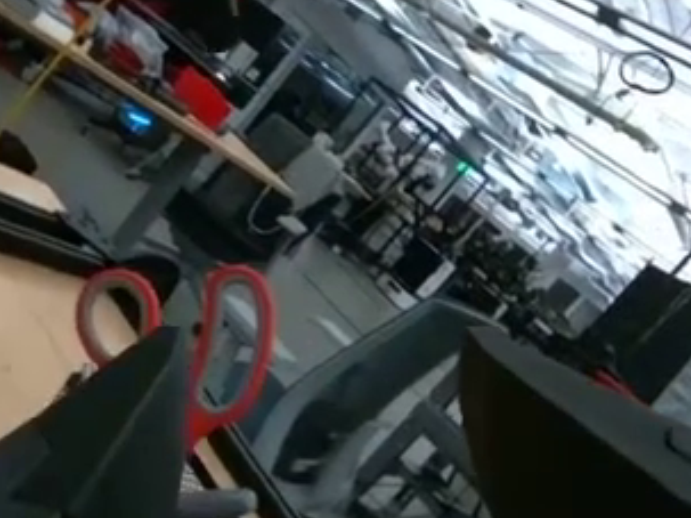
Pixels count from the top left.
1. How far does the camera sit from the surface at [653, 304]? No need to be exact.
From the lens, the surface at [653, 304] is about 13 ft away.
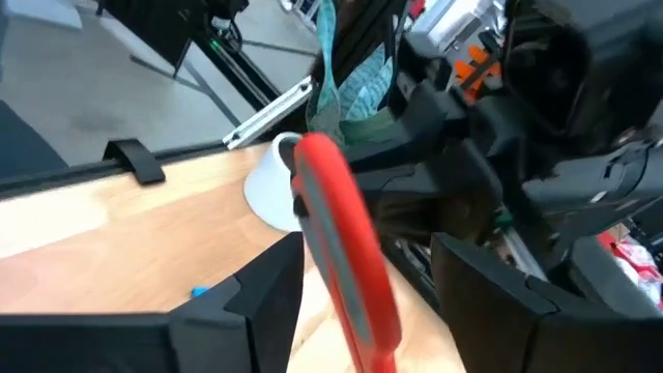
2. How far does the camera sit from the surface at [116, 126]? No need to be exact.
From the lens, the surface at [116, 126] is about 5 ft away.
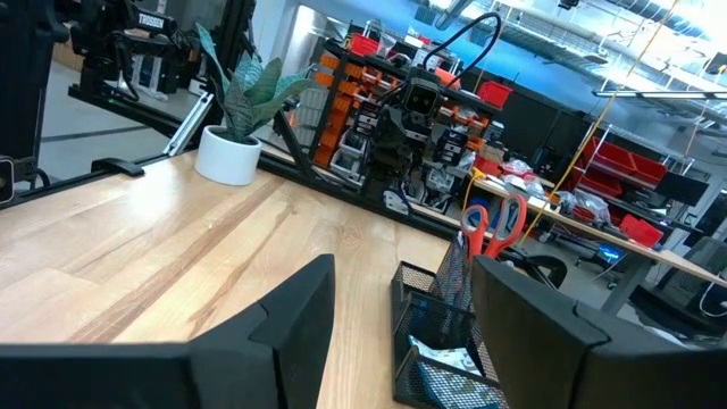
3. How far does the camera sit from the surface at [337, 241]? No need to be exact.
From the lens, the surface at [337, 241] is about 2 ft away.
